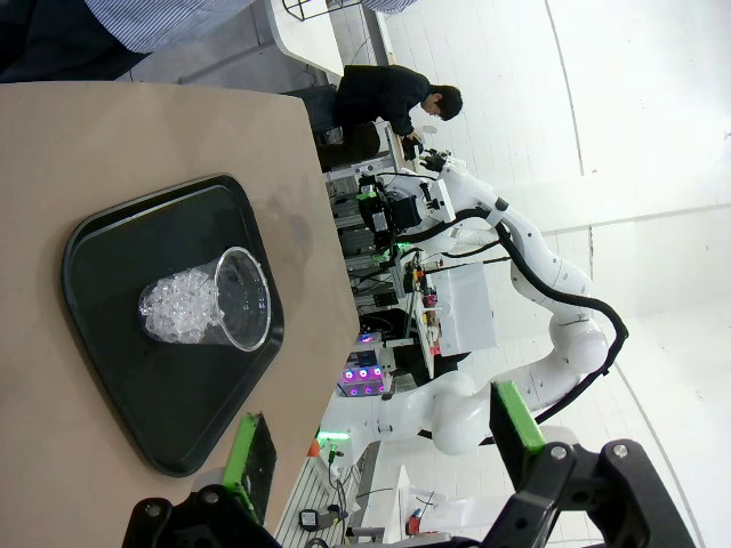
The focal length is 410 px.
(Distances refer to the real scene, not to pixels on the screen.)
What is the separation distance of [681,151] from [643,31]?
1.351m

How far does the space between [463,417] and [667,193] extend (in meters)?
4.316

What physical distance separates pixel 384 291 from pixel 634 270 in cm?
304.7

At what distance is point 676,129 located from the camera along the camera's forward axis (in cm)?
328.8

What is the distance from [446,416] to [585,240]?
12.757 ft

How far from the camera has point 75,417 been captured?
0.258 meters

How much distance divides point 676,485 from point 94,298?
124.73 inches

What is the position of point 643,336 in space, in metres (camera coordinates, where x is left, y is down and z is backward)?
(-2.945, 0.439, -3.845)

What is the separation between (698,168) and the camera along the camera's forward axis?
3393 mm

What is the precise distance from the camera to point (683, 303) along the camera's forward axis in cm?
402.7

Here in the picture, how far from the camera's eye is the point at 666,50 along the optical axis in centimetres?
294.2

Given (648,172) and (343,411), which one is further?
(648,172)

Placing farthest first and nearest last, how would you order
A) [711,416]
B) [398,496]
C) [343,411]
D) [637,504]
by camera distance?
1. [711,416]
2. [398,496]
3. [343,411]
4. [637,504]

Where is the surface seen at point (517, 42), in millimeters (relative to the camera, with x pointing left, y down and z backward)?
(-1390, -2464, -3316)

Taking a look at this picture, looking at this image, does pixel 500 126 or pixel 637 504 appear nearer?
pixel 637 504

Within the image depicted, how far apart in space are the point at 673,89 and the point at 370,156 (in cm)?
343.6

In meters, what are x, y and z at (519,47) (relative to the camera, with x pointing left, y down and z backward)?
(-1.402, -2.422, -3.335)

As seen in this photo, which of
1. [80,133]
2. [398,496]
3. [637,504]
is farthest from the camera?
[398,496]

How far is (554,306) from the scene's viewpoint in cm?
79.3

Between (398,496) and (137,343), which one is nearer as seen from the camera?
(137,343)

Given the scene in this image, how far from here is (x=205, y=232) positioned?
18.61 inches

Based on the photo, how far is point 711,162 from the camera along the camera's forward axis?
3314 mm

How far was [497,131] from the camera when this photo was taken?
3756mm
